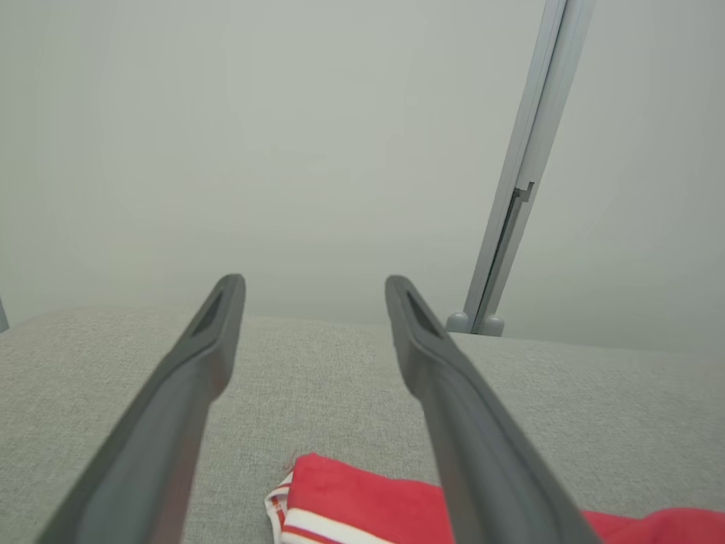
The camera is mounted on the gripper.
Which one is more in the foreground, the point at 33,378 or the point at 110,51?
a: the point at 110,51 b: the point at 33,378
b
Where along the depth axis is the point at 110,134, counting from the camera?
a: 0.588 m b: 1.275 m
a
Give me the range from the camera to the point at 353,45.
a: 2.200 m b: 0.555 m c: 4.381 m d: 1.105 m
b
